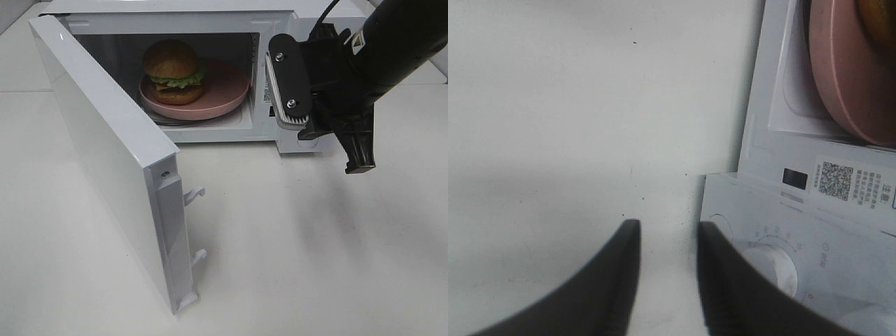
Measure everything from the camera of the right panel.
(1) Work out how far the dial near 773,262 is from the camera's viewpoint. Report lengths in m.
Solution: 0.216
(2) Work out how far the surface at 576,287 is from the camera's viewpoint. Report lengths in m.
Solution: 0.076
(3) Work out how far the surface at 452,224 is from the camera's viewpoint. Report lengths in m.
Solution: 0.226
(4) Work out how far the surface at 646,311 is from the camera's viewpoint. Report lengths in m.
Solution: 0.314
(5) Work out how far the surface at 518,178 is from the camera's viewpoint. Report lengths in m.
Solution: 0.239
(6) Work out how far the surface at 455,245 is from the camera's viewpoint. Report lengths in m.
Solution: 0.229
